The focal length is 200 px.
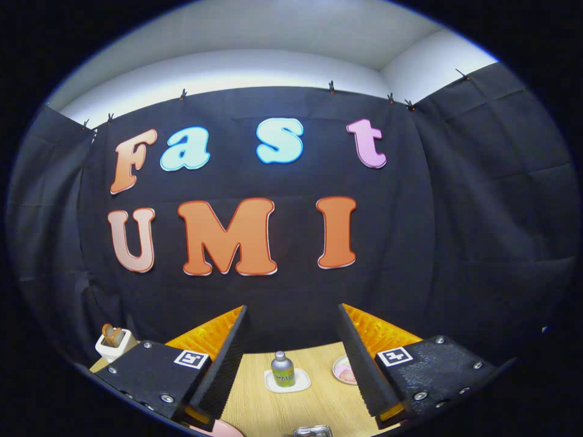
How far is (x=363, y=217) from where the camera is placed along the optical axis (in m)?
0.761

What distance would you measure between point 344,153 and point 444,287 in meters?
0.894

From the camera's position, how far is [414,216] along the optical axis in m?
0.801

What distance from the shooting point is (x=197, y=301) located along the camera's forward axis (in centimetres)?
63.9

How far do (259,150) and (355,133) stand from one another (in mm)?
453

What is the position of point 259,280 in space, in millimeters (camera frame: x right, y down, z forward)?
(-115, 253, 678)

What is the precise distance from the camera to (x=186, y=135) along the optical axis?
712 millimetres

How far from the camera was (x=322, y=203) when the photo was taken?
2.428 feet

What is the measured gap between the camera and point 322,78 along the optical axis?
917mm

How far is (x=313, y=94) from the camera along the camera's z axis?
823 millimetres

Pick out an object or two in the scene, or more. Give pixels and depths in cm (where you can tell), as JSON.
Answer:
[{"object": "small round pink dish", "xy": [345, 370], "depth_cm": 42.2}, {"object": "white cup", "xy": [113, 345]}, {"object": "pink plate", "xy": [224, 430]}, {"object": "wooden table", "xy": [264, 406]}, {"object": "white square coaster", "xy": [302, 380]}]

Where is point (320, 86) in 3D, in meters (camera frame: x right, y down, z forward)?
(0.167, -0.885, 0.904)

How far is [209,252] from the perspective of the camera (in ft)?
2.178

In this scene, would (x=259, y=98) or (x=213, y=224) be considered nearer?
(x=213, y=224)

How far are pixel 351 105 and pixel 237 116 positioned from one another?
574mm

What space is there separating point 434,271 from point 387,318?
1.216 feet

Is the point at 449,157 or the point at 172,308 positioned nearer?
the point at 172,308

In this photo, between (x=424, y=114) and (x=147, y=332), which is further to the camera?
(x=424, y=114)
